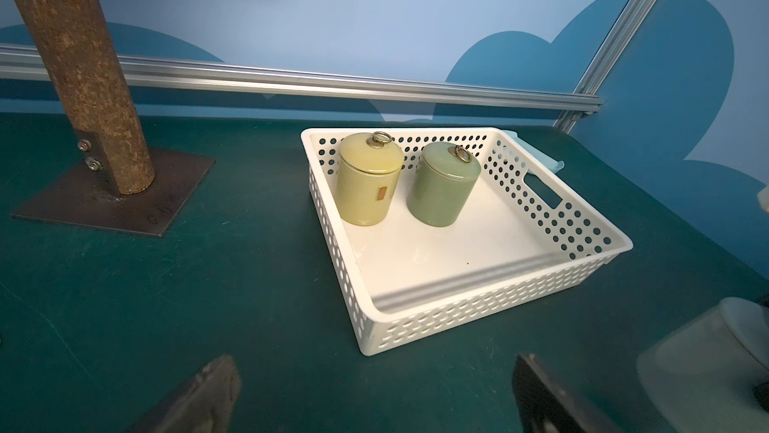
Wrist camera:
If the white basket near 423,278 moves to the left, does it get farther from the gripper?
no
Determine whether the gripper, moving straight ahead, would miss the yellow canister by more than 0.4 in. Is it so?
yes
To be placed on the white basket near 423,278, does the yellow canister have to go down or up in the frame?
down
